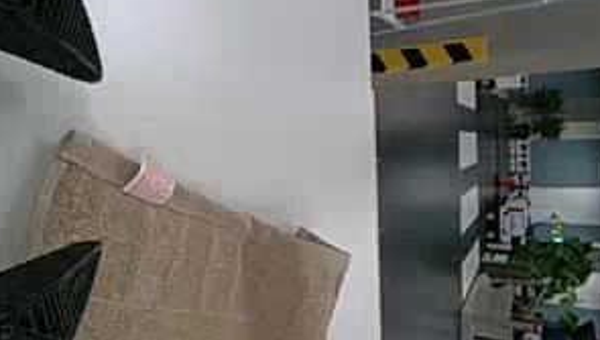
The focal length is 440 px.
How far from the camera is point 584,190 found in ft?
39.651

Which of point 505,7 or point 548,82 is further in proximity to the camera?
point 548,82

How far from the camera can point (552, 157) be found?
12.481 meters

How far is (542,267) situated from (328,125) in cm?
884.0

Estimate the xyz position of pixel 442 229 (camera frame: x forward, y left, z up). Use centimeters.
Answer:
(525.7, -163.0, -67.9)

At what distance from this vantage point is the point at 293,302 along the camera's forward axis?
1.058 ft

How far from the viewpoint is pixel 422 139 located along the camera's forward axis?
4.403m

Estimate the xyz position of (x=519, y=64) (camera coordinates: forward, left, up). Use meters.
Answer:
(2.175, -1.042, 0.507)

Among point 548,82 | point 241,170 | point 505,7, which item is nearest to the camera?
point 241,170

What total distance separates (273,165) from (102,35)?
0.599 feet

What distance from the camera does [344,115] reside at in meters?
0.498

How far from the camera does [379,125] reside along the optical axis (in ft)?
10.799

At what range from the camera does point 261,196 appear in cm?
36.3

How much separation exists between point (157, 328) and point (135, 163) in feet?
0.314

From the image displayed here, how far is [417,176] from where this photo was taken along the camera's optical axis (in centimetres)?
428.2

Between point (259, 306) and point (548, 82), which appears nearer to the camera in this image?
point (259, 306)

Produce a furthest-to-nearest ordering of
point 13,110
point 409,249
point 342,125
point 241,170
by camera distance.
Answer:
point 409,249 > point 342,125 > point 241,170 > point 13,110

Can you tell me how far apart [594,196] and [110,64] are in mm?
14067

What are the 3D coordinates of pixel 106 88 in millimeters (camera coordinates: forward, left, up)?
(236, 108, 45)

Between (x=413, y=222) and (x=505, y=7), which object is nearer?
(x=505, y=7)

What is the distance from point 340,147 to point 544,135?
13918 mm

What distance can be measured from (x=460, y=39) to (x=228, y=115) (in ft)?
6.013

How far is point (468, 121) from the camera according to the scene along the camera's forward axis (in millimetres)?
7145
